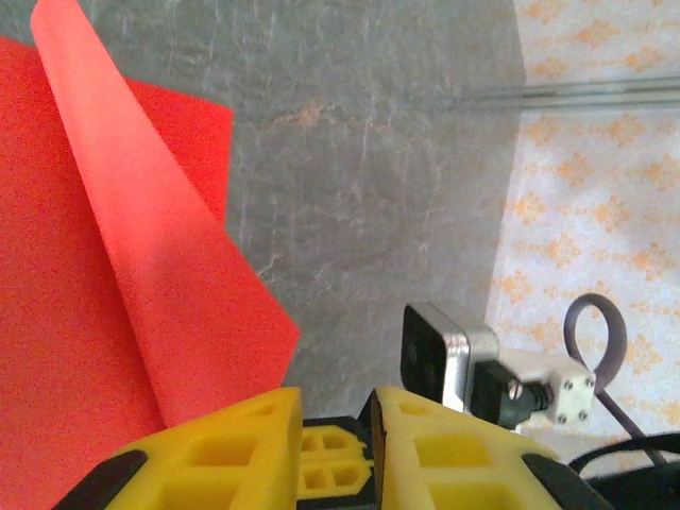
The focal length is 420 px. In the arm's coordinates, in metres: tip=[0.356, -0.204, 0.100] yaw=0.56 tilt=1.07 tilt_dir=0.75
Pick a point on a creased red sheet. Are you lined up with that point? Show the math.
Creased red sheet: pixel (140, 326)
Where the gripper would land if it went straight down: (118, 333)
Error right in the picture ≈ 0.005 m
Error up in the picture ≈ 0.002 m
Picture right, in the arm's axes = (cos(yaw), sin(yaw)) = (cos(0.56), sin(0.56)) = (0.847, 0.531)
Picture up, in the arm's axes = (-sin(yaw), cos(yaw)) = (-0.531, 0.847)
Move = error right × picture right + error up × picture up = 0.005 × (0.847, 0.531) + 0.002 × (-0.531, 0.847) = (0.003, 0.004) m
New position = tip + move = (0.356, -0.204) + (0.003, 0.004) = (0.359, -0.200) m
Distance to move = √(0.003² + 0.004²) = 0.005 m
Lined up (within 0.02 m)? 0.005 < 0.02, so yes
